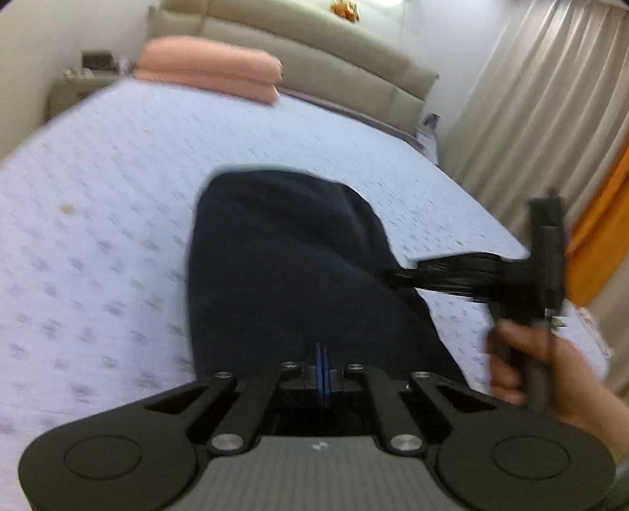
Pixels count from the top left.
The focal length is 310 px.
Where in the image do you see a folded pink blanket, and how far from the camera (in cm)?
x=212, y=67, 102.0 centimetres
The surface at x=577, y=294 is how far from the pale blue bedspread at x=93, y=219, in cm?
196.4
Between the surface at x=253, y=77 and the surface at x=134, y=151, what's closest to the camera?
surface at x=134, y=151
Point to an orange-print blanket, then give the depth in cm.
No orange-print blanket in view
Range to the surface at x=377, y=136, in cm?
165.0
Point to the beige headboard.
x=318, y=43
